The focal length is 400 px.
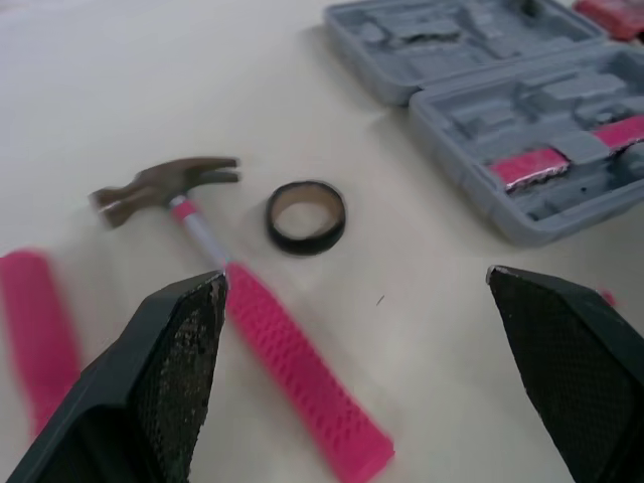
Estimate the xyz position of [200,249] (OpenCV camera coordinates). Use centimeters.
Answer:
(-5.5, 0.2, 17.7)

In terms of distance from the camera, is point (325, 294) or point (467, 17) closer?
point (325, 294)

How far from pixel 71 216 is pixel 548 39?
1.161ft

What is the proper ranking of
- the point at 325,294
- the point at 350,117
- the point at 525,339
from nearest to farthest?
the point at 525,339
the point at 325,294
the point at 350,117

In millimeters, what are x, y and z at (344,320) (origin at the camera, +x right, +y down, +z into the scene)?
(9, 31, 165)

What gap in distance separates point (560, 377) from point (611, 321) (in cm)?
1.4

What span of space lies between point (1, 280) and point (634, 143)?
322 mm

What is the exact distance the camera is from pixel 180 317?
2.80 inches

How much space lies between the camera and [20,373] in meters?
0.129

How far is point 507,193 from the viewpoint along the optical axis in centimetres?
19.5

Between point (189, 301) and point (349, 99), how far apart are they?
0.208 m

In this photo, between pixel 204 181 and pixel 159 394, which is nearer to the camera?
pixel 159 394

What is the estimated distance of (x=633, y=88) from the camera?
267mm

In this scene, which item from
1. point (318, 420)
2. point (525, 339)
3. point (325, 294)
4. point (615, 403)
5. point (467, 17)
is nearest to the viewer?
point (615, 403)

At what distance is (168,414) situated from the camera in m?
0.064

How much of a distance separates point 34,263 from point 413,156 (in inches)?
7.49

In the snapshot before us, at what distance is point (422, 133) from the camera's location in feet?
0.753

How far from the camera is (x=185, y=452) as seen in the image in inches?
2.76

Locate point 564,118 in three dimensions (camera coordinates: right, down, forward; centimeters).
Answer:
(14.8, -7.8, 23.6)

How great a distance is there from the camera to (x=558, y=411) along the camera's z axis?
7.4 cm

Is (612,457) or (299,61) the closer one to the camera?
(612,457)

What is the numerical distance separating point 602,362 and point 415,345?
0.099 metres

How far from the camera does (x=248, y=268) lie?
0.578ft
